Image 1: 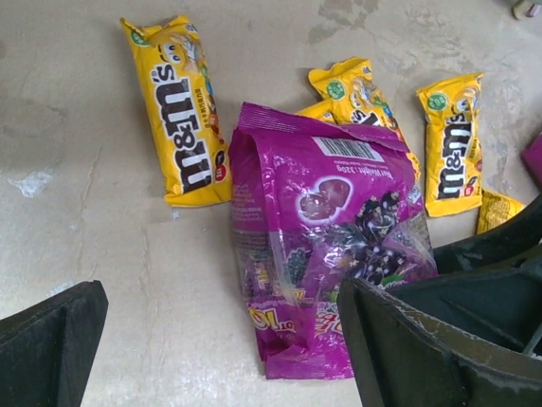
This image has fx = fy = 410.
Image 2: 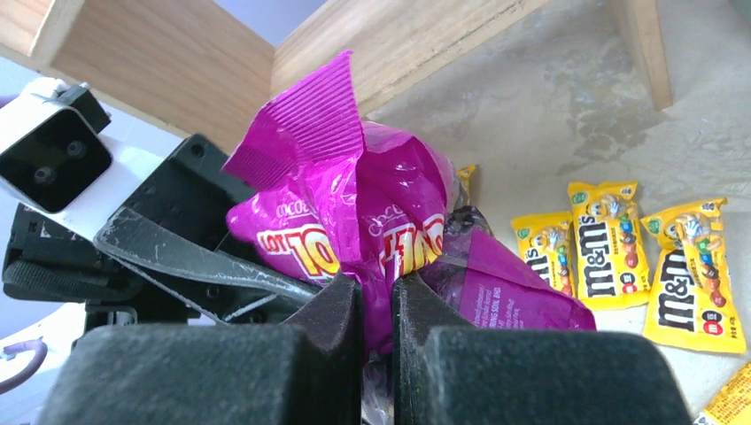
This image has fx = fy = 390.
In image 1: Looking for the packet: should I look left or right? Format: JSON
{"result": "left"}
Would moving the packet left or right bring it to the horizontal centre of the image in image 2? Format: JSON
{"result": "left"}
